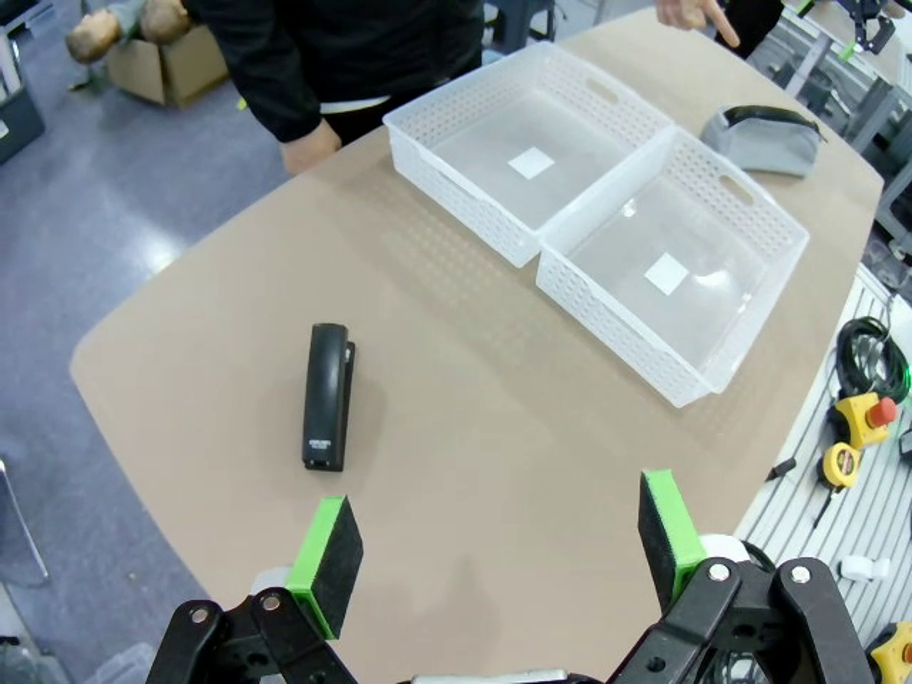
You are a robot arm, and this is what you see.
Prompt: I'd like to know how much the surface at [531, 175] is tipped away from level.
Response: 1°

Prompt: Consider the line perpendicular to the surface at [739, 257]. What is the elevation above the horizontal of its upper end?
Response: 88°

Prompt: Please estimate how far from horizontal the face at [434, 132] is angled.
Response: 79°

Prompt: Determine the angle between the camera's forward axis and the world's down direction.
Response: 27°

